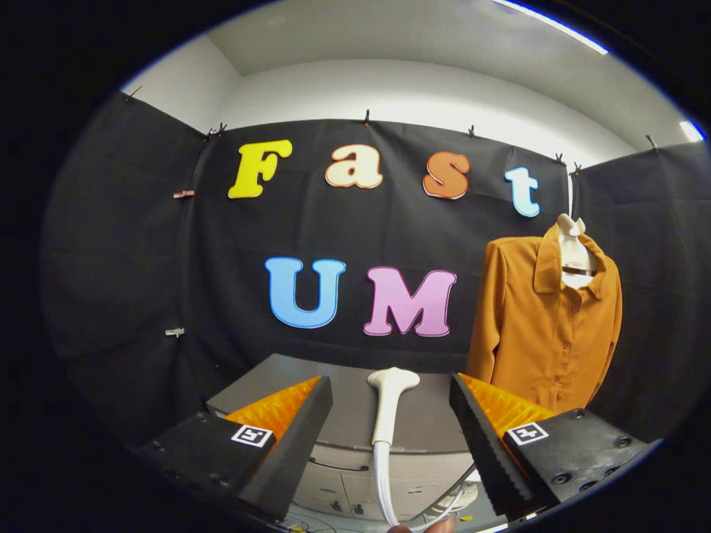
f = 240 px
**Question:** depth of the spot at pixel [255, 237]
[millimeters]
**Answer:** 962 millimeters

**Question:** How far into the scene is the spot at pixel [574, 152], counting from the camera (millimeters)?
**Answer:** 902 millimeters

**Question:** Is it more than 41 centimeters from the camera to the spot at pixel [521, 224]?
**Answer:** yep

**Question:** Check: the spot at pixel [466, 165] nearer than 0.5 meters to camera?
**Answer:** nope

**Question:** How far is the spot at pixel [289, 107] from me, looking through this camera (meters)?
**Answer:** 0.991 meters

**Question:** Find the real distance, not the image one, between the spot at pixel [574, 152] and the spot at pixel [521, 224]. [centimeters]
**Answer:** 89.4 centimeters

